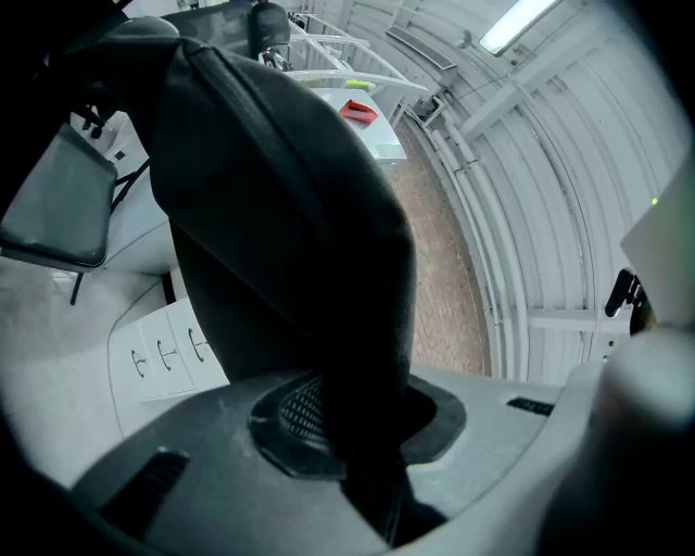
Relative to the camera, point (419, 206) sits at a depth of 1.36 m.
Relative to the camera, point (441, 248) sits at a depth of 1.38 m.
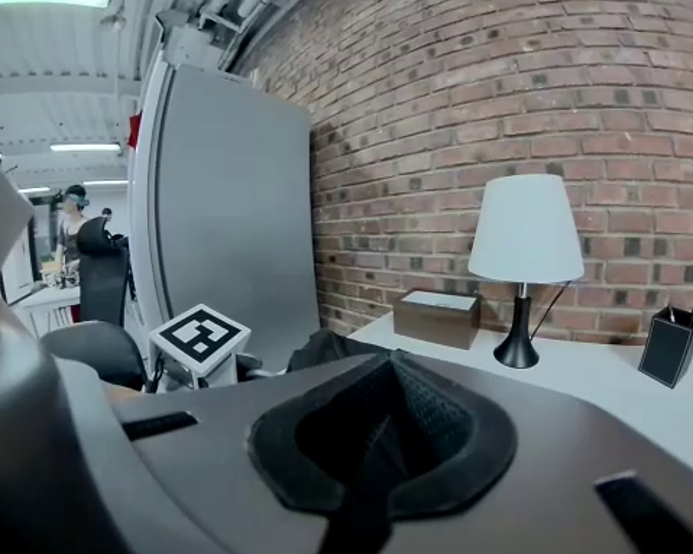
Relative to the camera, point (388, 220) sits at a depth of 0.66 m.
Relative to the camera, point (332, 71) sits at a depth of 0.69 m.
